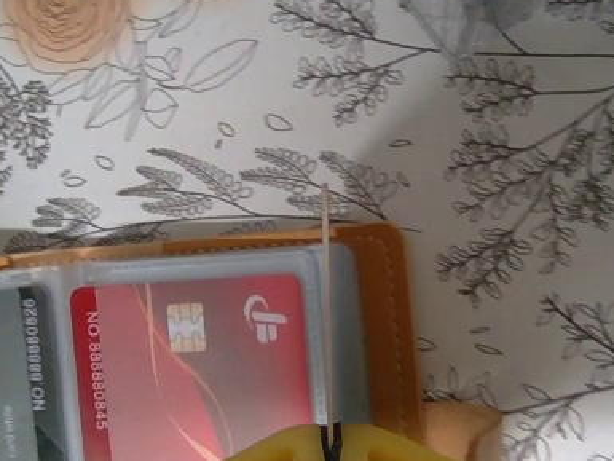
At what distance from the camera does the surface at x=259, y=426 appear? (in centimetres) Depth: 14cm.
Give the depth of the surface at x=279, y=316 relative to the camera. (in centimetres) That's 14cm.
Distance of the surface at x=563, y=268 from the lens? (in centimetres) About 13cm from the camera.
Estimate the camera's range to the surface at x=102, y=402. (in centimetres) 15cm, roughly.
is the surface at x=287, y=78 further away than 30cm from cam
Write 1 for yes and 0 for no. 0
